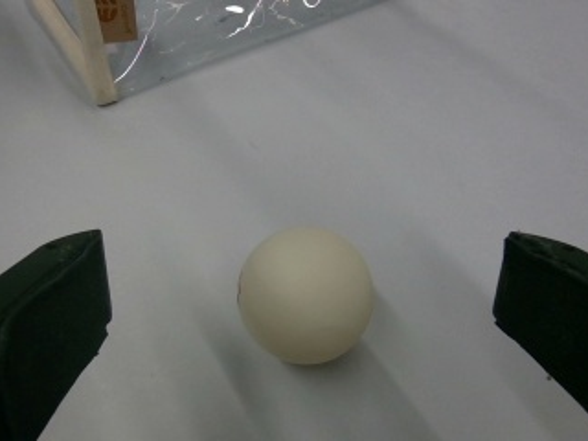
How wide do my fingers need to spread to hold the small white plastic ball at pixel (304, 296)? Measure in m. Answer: 0.038 metres
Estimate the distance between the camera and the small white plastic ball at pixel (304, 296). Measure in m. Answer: 0.102 metres
